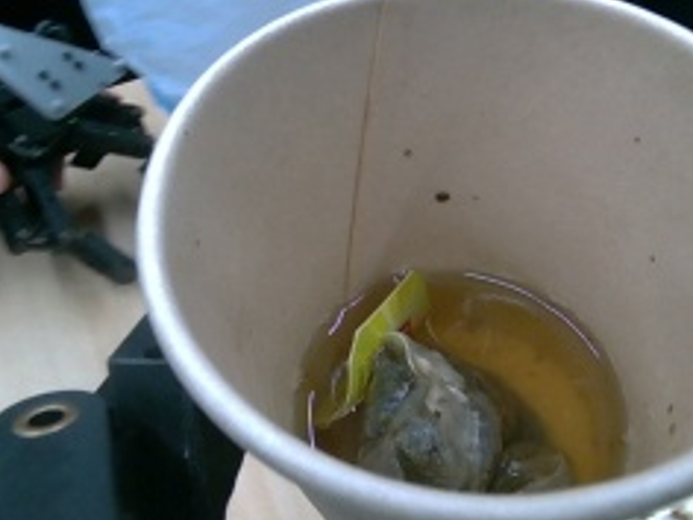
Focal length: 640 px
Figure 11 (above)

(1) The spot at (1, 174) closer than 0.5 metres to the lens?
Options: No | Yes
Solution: Yes
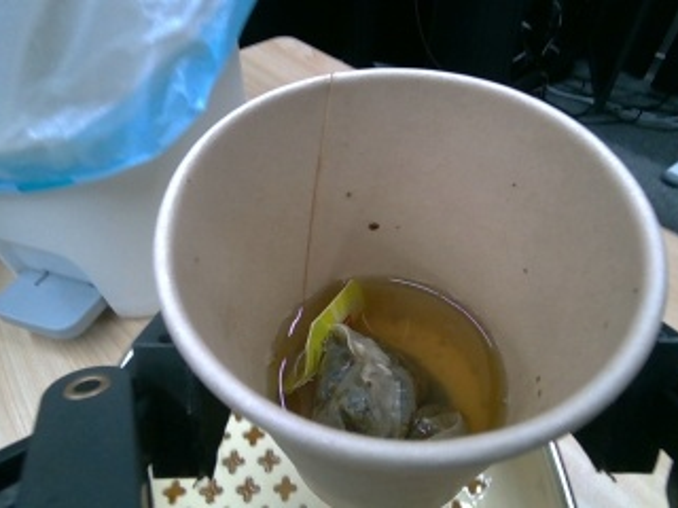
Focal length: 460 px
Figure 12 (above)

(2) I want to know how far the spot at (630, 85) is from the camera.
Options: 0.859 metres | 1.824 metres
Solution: 1.824 metres
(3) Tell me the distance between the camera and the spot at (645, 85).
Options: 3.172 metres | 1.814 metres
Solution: 1.814 metres
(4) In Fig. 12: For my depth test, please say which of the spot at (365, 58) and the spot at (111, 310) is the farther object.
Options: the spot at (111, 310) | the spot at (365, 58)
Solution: the spot at (365, 58)
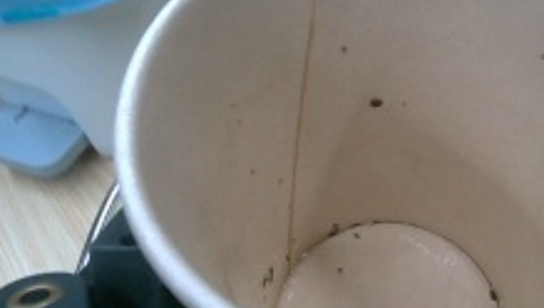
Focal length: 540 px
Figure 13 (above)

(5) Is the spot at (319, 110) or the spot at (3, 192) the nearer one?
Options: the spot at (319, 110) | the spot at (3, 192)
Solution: the spot at (319, 110)
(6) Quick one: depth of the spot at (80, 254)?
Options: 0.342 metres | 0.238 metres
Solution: 0.342 metres
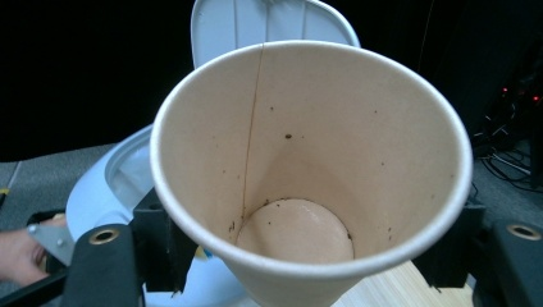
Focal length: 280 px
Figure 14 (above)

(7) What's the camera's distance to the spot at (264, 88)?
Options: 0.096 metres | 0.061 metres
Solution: 0.096 metres
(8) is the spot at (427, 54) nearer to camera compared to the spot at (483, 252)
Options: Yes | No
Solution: No
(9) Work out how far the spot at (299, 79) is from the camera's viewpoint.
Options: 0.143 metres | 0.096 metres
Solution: 0.096 metres
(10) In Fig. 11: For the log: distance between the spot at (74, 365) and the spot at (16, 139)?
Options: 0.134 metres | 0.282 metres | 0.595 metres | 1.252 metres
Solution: 0.134 metres
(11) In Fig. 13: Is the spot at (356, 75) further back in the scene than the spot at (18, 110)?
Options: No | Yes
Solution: No
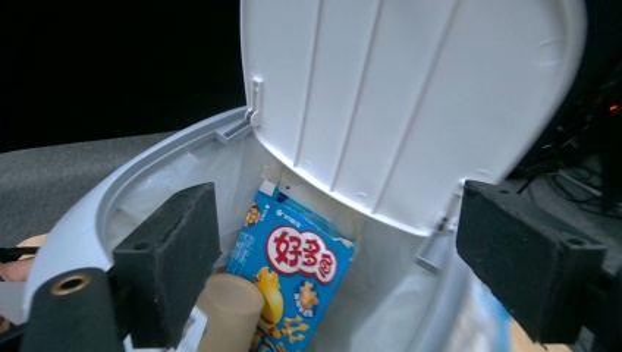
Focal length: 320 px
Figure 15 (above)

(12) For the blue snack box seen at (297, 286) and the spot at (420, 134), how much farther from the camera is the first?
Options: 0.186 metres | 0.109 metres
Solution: 0.109 metres
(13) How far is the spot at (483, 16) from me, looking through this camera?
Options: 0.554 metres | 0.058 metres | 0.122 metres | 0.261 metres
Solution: 0.122 metres
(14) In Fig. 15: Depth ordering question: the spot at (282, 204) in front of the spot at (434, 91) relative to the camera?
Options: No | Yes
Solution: No
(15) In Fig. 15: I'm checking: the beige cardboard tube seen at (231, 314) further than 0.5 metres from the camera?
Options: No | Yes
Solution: No
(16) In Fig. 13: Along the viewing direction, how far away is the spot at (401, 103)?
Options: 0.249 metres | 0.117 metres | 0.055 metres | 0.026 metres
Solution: 0.117 metres
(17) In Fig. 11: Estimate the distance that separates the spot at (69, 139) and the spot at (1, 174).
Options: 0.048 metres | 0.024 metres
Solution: 0.048 metres
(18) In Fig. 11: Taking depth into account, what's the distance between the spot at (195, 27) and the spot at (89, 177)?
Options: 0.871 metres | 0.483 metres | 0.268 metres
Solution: 0.268 metres
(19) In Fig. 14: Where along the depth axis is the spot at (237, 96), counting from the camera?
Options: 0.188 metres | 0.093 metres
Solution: 0.093 metres
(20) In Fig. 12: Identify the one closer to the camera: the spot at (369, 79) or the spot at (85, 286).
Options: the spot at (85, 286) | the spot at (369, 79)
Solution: the spot at (369, 79)
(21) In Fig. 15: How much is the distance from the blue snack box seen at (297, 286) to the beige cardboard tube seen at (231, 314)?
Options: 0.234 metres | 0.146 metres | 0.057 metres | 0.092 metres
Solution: 0.057 metres
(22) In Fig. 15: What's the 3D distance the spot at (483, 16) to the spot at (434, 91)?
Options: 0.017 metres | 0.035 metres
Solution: 0.035 metres
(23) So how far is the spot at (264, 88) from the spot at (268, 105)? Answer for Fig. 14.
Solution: 0.008 metres
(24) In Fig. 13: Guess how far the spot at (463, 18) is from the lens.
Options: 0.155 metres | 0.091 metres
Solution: 0.091 metres
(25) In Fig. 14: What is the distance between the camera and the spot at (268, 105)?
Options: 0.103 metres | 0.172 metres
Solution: 0.103 metres
